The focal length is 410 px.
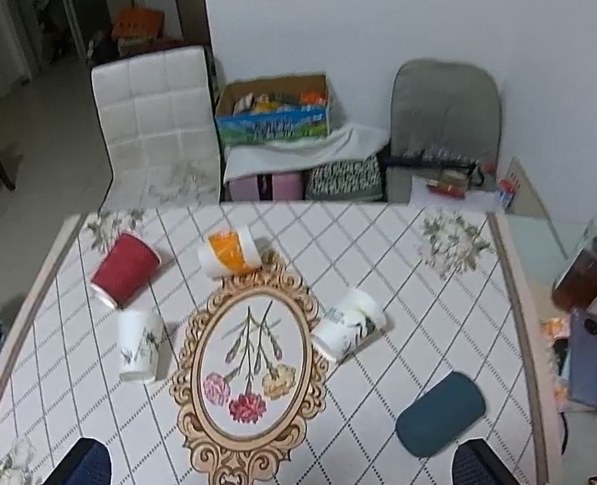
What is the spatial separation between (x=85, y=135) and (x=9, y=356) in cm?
244.5

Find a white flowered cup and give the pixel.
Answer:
(139, 346)

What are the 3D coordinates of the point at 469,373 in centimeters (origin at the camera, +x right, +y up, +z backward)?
(24.8, -17.8, -52.9)

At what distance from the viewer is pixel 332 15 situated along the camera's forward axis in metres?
1.177

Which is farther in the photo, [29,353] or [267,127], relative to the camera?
[267,127]

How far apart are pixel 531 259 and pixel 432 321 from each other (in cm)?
27.7

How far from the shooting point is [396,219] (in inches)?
29.46

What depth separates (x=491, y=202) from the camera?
119.9 centimetres

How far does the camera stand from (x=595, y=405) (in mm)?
419

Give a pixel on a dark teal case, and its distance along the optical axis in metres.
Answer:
(439,415), 0.427 metres

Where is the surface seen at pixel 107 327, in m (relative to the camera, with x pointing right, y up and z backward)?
(-0.305, -0.126, -0.594)

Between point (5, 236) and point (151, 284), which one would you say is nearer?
point (151, 284)

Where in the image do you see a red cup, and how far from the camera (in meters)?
(125, 269), 0.606 meters

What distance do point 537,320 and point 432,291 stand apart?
190 mm

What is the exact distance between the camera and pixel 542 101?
3.302 ft

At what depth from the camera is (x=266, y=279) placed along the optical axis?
0.653 metres

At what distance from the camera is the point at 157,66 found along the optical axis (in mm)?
1183

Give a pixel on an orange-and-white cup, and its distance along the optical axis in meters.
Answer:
(229, 253), 0.611 meters

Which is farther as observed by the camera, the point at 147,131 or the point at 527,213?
the point at 147,131

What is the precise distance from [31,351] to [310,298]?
0.474 metres

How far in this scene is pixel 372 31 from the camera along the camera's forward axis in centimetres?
120.4
